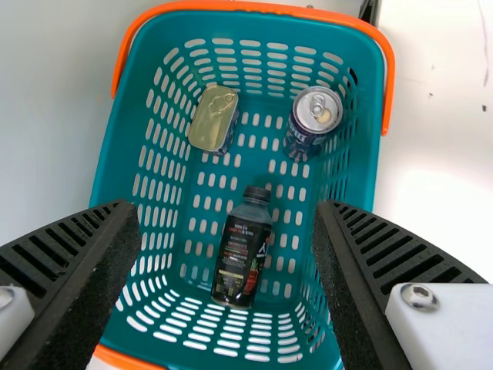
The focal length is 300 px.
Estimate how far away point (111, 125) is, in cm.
29.1
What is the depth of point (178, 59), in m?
0.38
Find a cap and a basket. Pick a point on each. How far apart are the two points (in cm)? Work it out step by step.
Cap: pixel (252, 192), depth ≈ 42.1 cm
Basket: pixel (264, 50), depth ≈ 37.6 cm
Difference in the image plane ≈ 18.0 cm
Depth difference = 42.1 - 37.6 = 4.5 cm
Distance = √(difference in the image plane² + depth difference²) = √(18.0² + 4.5²) = 18.6 cm
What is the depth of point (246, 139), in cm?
48.9
